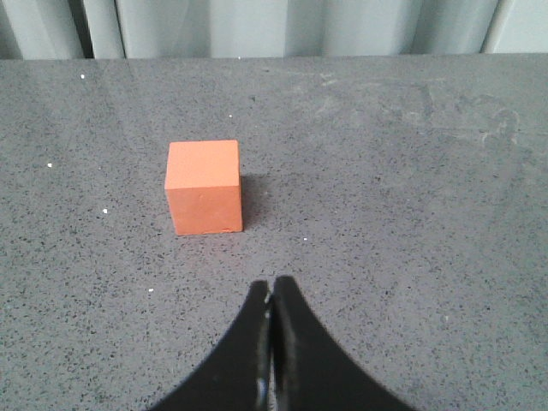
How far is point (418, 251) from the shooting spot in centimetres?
36.8

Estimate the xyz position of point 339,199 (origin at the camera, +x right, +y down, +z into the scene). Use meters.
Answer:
(0.067, 0.004, 0.411)

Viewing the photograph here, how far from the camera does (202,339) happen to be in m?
0.309

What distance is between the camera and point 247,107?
525mm

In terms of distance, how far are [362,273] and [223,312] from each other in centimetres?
11.9

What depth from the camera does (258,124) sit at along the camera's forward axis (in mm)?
499

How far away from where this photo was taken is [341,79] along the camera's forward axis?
57.5 centimetres

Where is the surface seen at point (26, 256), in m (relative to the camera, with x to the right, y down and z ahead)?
(-0.207, 0.051, 0.360)

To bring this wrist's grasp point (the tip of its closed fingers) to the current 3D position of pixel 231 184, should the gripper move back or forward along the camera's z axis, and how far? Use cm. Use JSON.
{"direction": "forward", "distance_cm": 22.1}

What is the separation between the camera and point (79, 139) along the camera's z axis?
47.5 centimetres

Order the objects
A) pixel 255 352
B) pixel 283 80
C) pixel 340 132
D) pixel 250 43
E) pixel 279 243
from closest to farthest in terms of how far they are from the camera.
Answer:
1. pixel 255 352
2. pixel 279 243
3. pixel 340 132
4. pixel 283 80
5. pixel 250 43

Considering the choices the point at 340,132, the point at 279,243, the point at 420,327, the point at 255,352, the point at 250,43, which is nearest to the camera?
the point at 255,352

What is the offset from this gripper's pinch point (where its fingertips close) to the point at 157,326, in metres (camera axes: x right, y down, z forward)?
(-0.088, 0.065, 0.199)

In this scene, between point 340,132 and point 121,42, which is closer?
point 340,132

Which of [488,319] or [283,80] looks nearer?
[488,319]

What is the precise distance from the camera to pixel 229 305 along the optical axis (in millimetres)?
329

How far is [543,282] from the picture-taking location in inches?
13.63

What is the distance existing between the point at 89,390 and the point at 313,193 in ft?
0.816

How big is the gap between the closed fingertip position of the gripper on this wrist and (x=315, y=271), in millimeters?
240

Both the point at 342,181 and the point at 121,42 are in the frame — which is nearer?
the point at 342,181

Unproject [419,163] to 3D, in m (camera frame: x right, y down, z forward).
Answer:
(0.157, -0.034, 0.451)

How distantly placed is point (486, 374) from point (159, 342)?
0.230 metres

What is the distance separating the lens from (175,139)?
47.6cm

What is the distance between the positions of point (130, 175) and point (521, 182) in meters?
0.398

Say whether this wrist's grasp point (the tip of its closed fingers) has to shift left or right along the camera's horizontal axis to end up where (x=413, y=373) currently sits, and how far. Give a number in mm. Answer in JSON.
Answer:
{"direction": "right", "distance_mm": 95}

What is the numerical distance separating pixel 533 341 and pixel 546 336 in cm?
1.3
